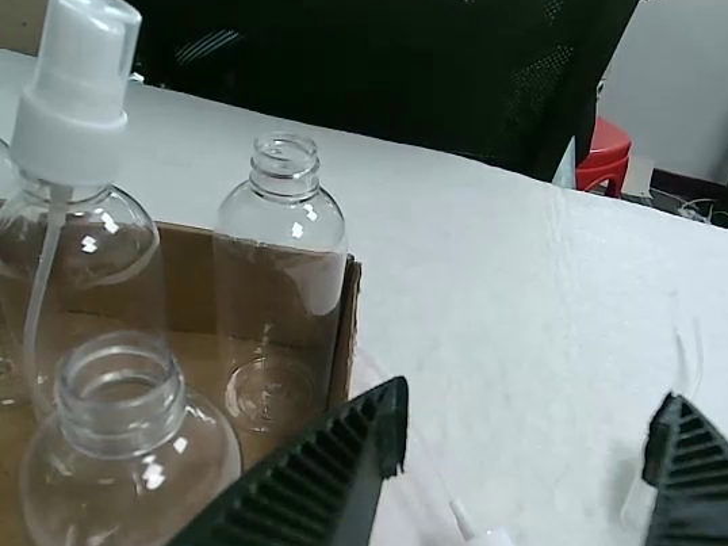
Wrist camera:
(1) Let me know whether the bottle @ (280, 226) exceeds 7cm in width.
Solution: No.
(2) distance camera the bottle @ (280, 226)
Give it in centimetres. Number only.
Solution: 17.4
